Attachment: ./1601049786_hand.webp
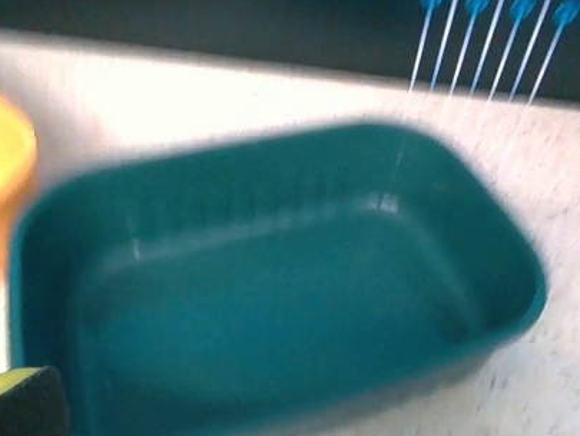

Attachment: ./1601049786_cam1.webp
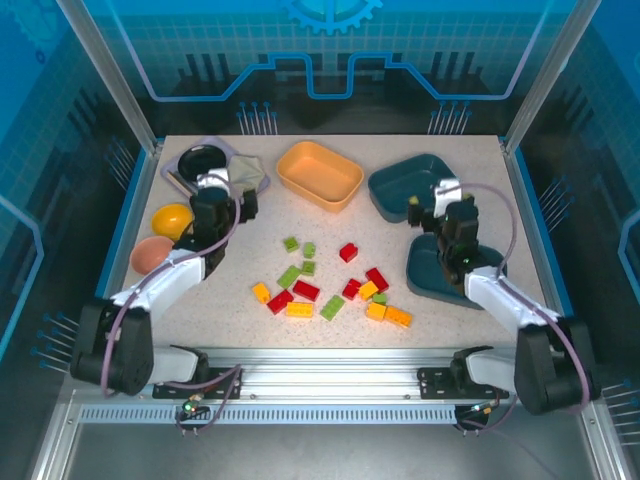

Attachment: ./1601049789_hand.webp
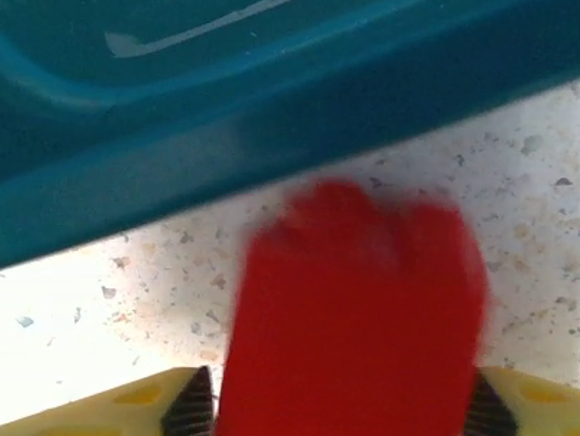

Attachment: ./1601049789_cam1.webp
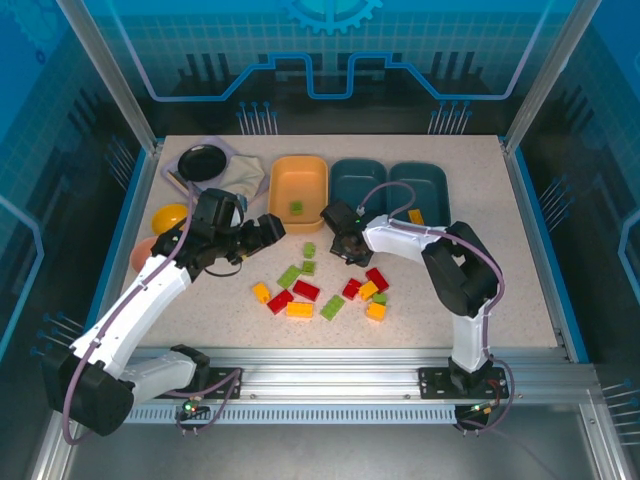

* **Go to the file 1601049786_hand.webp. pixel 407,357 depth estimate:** 307 mm
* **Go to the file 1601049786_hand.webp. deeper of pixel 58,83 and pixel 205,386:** Pixel 58,83
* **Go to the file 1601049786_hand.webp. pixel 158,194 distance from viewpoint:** 323 mm
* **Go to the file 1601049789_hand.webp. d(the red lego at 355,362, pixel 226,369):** 20 mm
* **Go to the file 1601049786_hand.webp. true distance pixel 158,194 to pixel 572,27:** 365 mm
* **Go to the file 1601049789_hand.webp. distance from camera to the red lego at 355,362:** 84 mm
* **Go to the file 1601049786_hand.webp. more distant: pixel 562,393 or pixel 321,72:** Pixel 321,72
